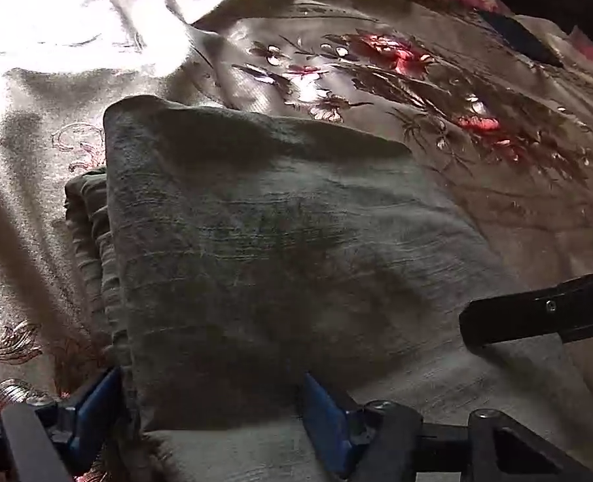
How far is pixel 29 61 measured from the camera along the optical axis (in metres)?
0.248

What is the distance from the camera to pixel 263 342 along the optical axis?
14.3cm

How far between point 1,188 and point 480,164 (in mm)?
337

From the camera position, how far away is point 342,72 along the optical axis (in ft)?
1.384

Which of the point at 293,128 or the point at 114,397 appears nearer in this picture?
the point at 114,397

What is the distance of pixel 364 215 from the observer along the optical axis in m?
0.195

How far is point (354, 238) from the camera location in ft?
0.601

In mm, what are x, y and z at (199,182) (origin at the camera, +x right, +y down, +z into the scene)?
(-33, -20, 165)

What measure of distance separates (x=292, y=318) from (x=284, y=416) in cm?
3.2

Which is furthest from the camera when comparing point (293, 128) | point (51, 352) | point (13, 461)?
point (293, 128)

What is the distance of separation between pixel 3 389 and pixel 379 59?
0.468 meters

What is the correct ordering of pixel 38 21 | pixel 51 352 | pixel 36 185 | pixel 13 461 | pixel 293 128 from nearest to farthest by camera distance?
1. pixel 13 461
2. pixel 51 352
3. pixel 36 185
4. pixel 293 128
5. pixel 38 21

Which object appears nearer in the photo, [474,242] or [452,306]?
[452,306]

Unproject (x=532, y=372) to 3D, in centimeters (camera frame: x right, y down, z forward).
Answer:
(10.0, 5.2, 18.0)

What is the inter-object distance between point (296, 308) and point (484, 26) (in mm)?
1031

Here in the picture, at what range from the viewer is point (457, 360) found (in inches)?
6.81

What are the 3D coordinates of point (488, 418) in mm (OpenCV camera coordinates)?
(42, 36, 93)

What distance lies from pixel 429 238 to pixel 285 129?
7.8 cm

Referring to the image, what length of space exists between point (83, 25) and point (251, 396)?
316 millimetres

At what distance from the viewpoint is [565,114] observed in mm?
607

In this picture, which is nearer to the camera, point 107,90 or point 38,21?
point 107,90

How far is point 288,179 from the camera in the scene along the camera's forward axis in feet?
0.622

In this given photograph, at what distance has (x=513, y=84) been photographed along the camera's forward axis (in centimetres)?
67.0
